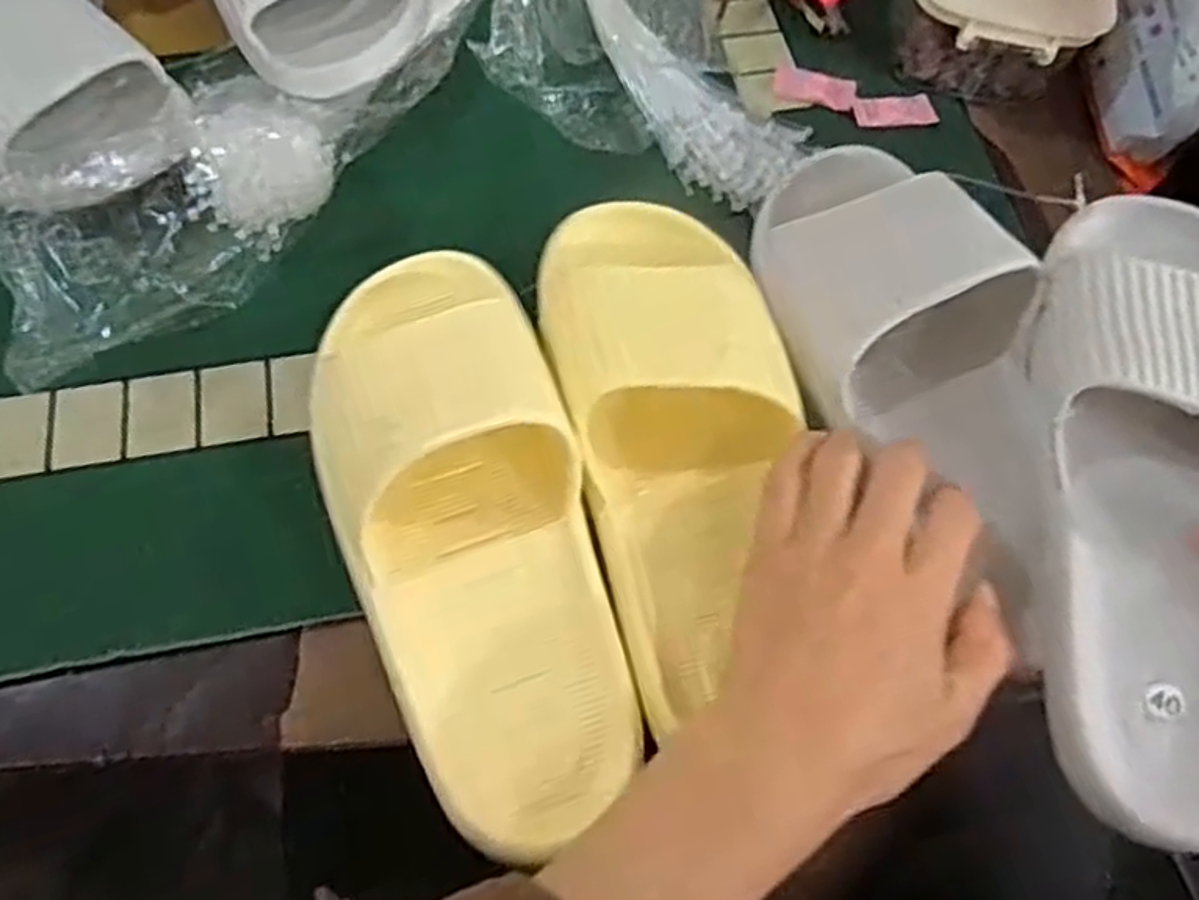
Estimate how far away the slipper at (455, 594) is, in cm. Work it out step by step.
Edge pixels: (382, 268), (573, 840)
Real size across the line of sight ≈ 23.8 cm
Size in the image = √((573 - 382)² + (840 - 268)²) = 603 px
Focal length ≈ 970 px
Distance = focal length × real size / size in the image = 970 × 23.8 / 603 = 38.3 cm
